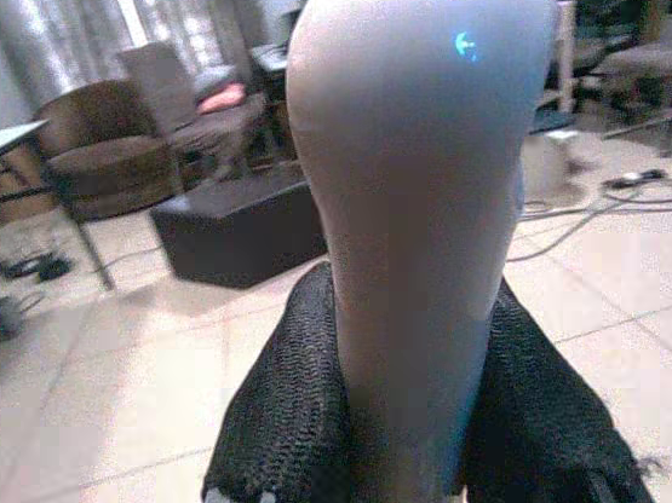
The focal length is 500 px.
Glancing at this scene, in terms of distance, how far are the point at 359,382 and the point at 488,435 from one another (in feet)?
0.06

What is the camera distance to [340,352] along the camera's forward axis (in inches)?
2.44

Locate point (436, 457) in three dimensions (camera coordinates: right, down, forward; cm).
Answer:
(1.3, 2.7, 6.4)

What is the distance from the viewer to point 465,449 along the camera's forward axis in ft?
0.21

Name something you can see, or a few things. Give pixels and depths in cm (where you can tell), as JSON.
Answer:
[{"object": "brown armchair", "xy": [108, 155]}, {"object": "broom handle", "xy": [417, 181], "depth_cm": 6.3}]

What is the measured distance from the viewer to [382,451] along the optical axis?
6.5cm

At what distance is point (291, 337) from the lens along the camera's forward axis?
0.07 m

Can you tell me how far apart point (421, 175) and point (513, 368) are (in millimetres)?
27

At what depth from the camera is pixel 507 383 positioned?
59 mm

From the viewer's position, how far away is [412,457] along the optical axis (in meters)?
0.06

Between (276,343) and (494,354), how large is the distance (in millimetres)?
29

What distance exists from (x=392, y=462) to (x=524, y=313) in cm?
2.9

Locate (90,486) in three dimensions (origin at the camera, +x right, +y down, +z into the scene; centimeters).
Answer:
(-51.5, 49.4, 104.7)

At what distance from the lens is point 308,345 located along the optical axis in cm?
6.3

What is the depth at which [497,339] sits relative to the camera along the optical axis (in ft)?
0.21
